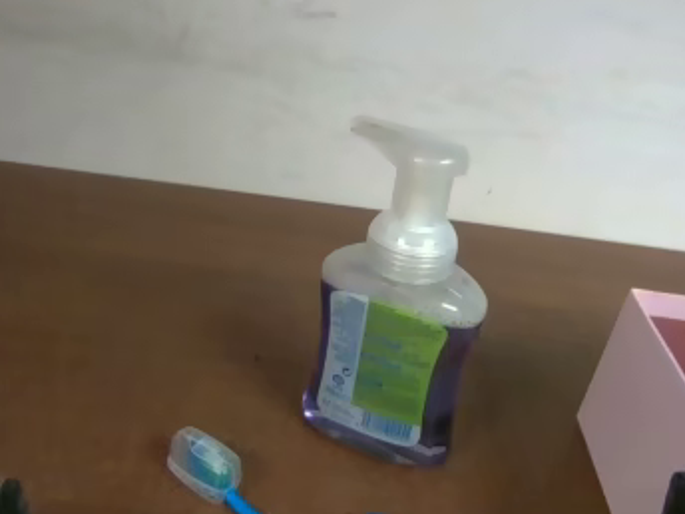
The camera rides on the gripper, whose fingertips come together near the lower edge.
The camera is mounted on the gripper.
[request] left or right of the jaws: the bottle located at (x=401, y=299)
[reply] Right.
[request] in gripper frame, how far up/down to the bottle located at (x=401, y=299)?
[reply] Down 6.3 centimetres.
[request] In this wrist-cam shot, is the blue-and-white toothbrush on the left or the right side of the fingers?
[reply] Left.
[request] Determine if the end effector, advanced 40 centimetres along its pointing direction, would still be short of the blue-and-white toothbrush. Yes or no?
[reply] No.
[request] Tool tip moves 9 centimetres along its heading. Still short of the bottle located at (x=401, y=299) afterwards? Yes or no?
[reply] Yes.
